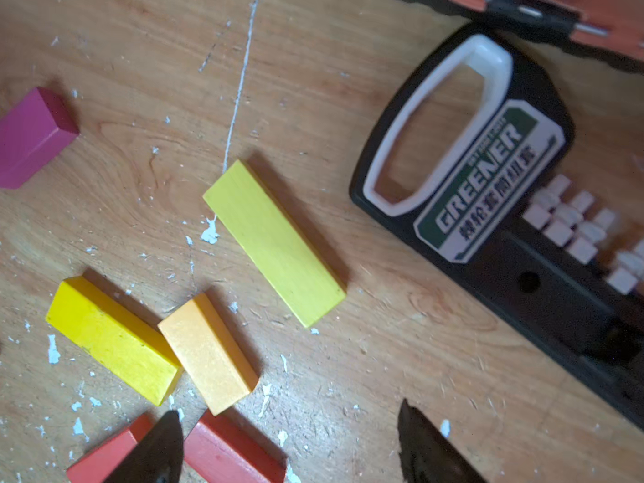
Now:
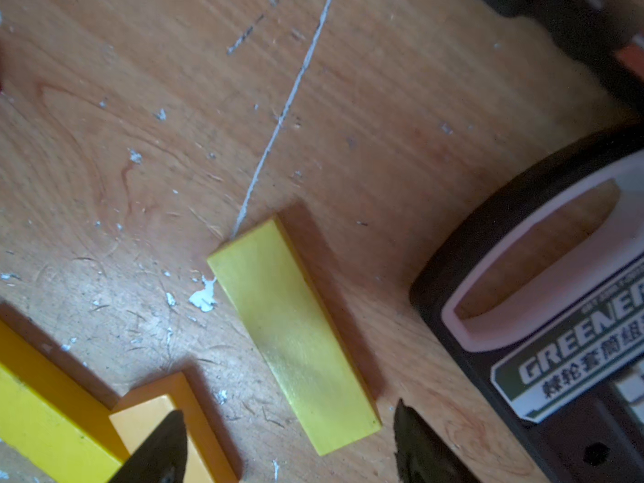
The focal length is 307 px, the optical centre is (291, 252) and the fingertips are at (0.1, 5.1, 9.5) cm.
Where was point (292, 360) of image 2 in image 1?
[271, 255]
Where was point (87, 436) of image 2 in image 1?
[146, 345]
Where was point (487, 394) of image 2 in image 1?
[419, 249]
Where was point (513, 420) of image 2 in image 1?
[447, 266]
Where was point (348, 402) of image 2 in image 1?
[316, 277]
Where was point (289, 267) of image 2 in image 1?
[254, 187]
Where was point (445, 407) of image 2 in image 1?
[403, 281]
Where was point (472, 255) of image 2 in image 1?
[372, 145]
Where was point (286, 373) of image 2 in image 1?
[269, 267]
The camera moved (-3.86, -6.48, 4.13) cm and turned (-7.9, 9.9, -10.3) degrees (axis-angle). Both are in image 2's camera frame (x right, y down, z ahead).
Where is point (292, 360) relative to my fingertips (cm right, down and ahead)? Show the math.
Same point in image 1: (271, 255)
Lens distortion: small
With the camera's turn undone = (271, 255) rotated by (7.9, -9.9, 10.3) degrees = (220, 203)
Disparity in y = 203 - 360 = -157 px
Pixels from centre = 203 - 252 = -49 px
Depth = (focal length * move down - pixels from centre * move ahead) / disparity = (307 * (-6.48) - (-49) * 4.13) / (-157) = (-1989.36 - (-202.37)) / (-157) = -1786.99 / (-157) = 11.4 cm
Right of the camera: about 0.0 cm
Down from the camera: about 3.7 cm
Offset = (right, down, depth) - fingertips = (0.0, 3.7, 11.4) - (0.1, 5.1, 9.5) = (-0.1, -1.4, 1.9) cm
Between the fingers? no
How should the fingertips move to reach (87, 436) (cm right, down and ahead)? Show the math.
Same point in image 1: (146, 345)
Lens distortion: small
With the camera's turn undone = (146, 345) rotated by (7.9, -9.9, 10.3) degrees = (68, 274)
Disparity in y = 274 - 436 = -162 px
Pixels from centre = 274 - 252 = 22 px
Depth = (focal length * move down - pixels from centre * move ahead) / disparity = (307 * (-6.48) - 22 * 4.13) / (-162) = (-1989.36 - 90.86) / (-162) = -2080.22 / (-162) = 12.8 cm
Right of the camera: about -8.5 cm
Down from the camera: about 7.2 cm
Offset = (right, down, depth) - fingertips = (-8.5, 7.2, 12.8) - (0.1, 5.1, 9.5) = (-8.6, 2.1, 3.3) cm
Between the fingers? no
